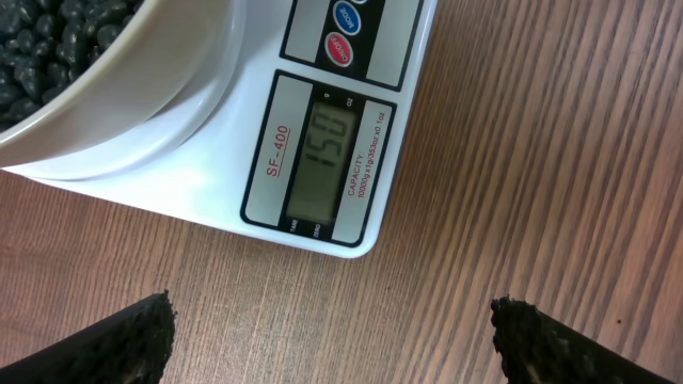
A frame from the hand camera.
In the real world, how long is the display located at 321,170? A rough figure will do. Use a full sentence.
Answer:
The estimate for the length of the display located at 321,170 is 51 millimeters.
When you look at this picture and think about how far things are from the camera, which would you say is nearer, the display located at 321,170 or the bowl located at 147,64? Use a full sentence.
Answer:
Of the display located at 321,170 and the bowl located at 147,64, nearest the camera position is the bowl.
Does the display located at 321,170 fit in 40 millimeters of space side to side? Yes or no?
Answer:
Yes.
